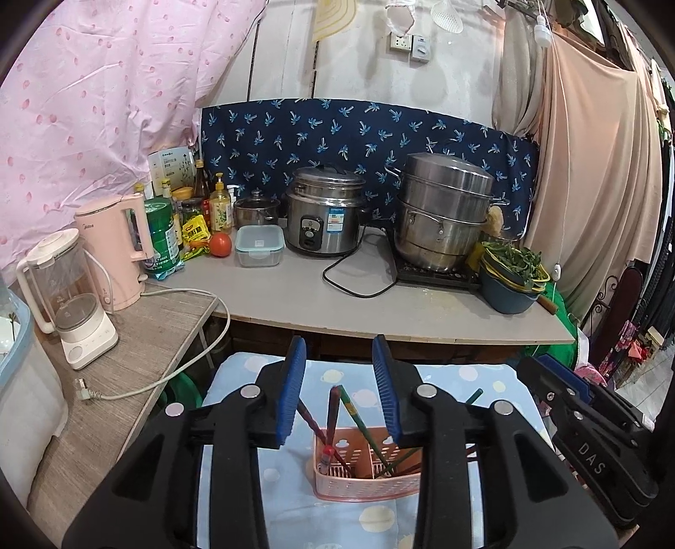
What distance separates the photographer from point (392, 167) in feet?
3.059

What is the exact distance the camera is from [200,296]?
0.545 meters

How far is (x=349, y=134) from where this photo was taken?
87.5 centimetres

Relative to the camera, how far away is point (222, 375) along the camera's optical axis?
0.452 metres

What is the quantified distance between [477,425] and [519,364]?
0.375ft

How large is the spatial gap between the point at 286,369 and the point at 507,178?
1.122 metres

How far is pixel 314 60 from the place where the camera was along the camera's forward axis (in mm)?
813

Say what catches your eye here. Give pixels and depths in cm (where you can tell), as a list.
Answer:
- steel steamer pot [443, 215]: 63.9 cm
- pink kettle [115, 249]: 40.7 cm
- power cord [156, 384]
- grey counter [379, 304]: 64.5 cm
- green chopstick [356, 417]: 23.6 cm
- blender [68, 295]

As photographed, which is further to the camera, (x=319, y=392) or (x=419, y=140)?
(x=419, y=140)

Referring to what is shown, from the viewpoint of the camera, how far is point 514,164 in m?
0.813

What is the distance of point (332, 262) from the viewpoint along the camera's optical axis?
811mm

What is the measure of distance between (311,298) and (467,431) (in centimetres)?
58.7

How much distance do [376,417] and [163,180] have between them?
2.832ft

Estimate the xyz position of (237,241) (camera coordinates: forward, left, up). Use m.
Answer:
(0.729, 0.301, 0.097)

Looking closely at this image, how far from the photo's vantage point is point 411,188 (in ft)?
2.225

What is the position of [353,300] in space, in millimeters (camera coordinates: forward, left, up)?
(652, -39, -66)

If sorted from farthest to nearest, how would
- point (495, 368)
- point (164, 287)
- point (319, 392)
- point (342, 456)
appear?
point (164, 287) → point (495, 368) → point (319, 392) → point (342, 456)

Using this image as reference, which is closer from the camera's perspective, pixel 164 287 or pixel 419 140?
pixel 164 287
